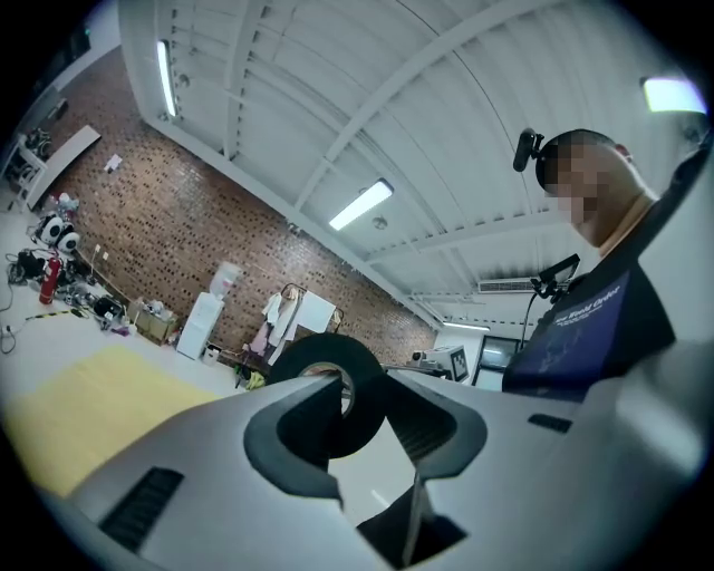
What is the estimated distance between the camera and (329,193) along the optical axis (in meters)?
2.328

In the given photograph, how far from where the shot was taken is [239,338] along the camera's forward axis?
215.8 centimetres

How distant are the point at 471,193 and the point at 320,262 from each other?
247.2cm

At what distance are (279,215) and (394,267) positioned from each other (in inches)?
96.97

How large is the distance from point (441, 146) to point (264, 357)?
3135 mm

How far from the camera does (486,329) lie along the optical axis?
391.4 centimetres

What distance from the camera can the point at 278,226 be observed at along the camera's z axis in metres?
2.533

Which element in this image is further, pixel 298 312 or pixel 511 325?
pixel 511 325

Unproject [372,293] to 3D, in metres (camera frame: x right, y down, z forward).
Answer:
(0.236, 0.131, 3.605)

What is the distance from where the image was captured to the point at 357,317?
337.7 centimetres

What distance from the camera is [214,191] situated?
6.298 feet

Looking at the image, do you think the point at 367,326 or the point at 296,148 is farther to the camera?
the point at 367,326

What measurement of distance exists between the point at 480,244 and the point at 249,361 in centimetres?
373.6

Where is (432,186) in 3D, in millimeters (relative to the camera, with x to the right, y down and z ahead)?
(793, -1129, 1634)

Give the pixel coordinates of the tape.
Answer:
(325,348)

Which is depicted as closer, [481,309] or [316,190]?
[316,190]

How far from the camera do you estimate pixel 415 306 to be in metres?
4.267

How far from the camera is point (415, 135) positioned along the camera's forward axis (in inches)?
47.28
